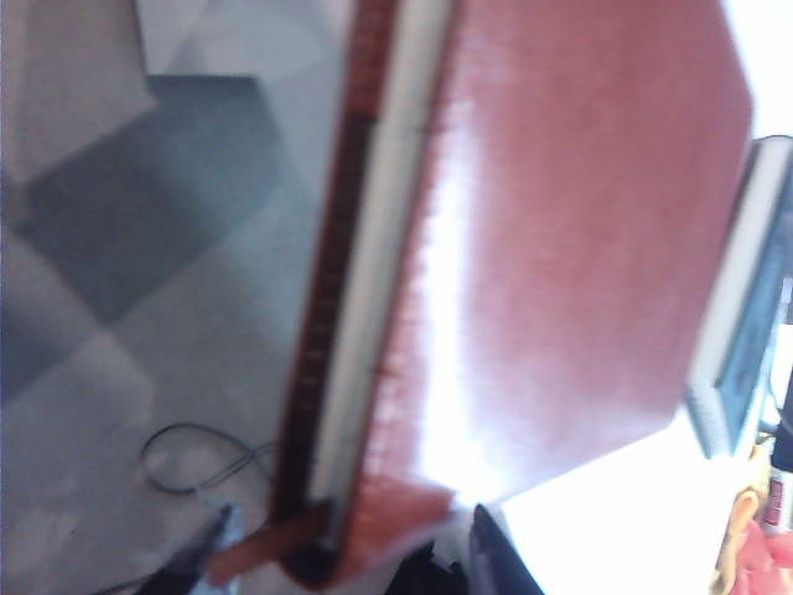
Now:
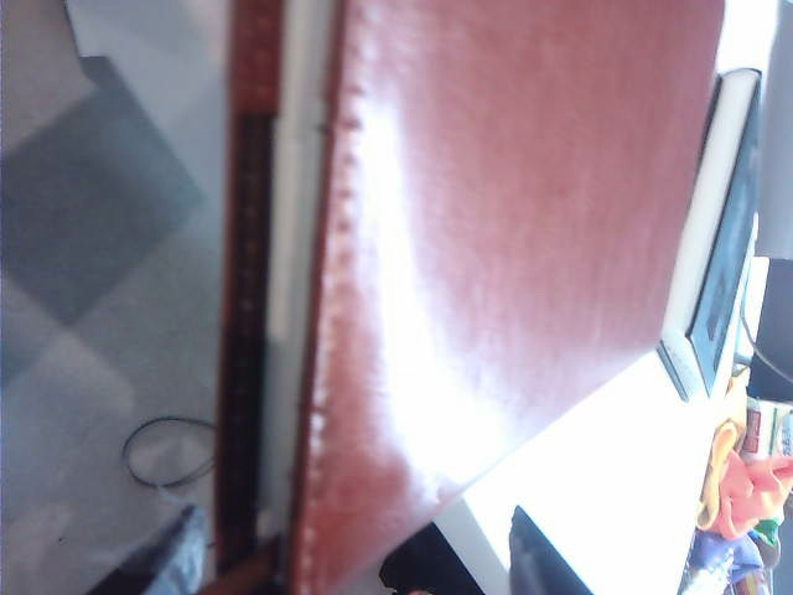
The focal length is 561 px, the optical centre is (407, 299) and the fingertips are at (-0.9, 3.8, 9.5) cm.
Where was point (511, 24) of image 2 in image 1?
[578, 76]
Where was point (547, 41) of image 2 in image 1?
[605, 100]
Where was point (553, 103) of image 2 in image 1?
[605, 156]
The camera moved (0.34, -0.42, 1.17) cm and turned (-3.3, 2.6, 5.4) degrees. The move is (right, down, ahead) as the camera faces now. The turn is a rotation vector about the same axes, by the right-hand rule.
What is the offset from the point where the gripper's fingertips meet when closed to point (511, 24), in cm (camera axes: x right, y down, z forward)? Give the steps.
In image 1: (578, 76)
Lens distortion: too large to triangulate
Depth ≈ 8.2 cm
Right of the camera = (x - centre x) · depth / focal length = (511 - 407) · 8.2 / 561 = 1.5 cm
Down from the camera = (y - centre y) · depth / focal length = (24 - 299) · 8.2 / 561 = -4.0 cm
Offset = (right, down, depth) - fingertips = (1.5, -4.0, 8.2) - (-0.9, 3.8, 9.5) = (2.4, -7.8, -1.3) cm
Between the fingers? no
